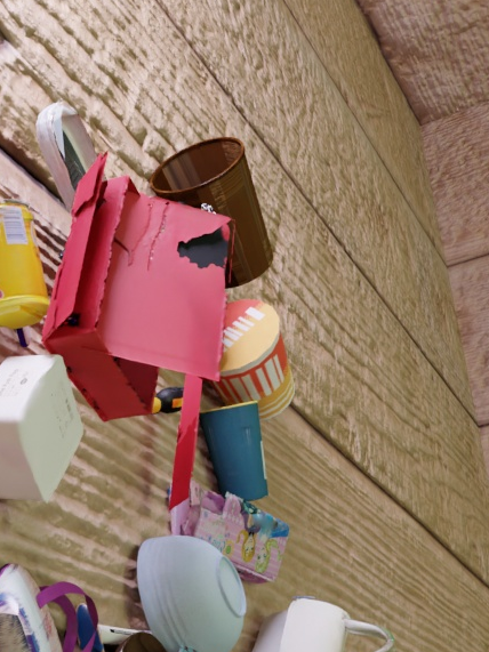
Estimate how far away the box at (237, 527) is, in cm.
126.1
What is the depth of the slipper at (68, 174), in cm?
111.3
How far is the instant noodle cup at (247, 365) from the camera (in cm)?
137.7
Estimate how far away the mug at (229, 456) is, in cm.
132.0
